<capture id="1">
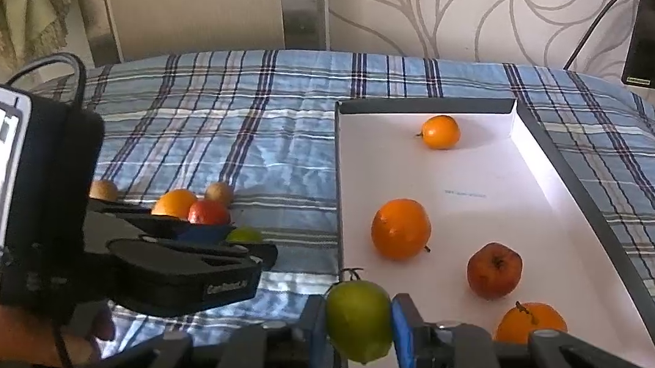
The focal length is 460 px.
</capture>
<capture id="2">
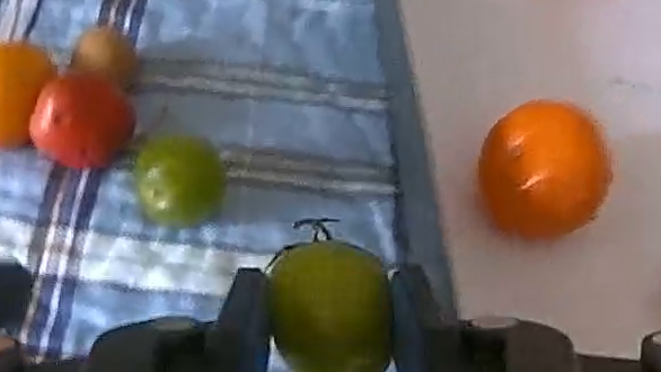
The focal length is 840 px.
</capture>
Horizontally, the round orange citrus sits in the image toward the right.
